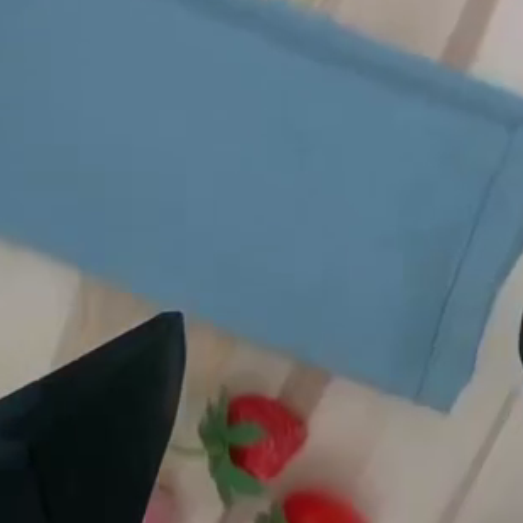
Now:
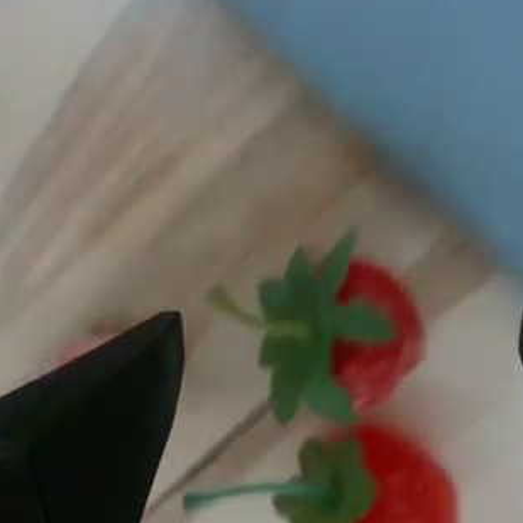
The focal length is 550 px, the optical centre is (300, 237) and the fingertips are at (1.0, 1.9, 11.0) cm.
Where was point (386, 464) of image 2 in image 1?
[297, 513]
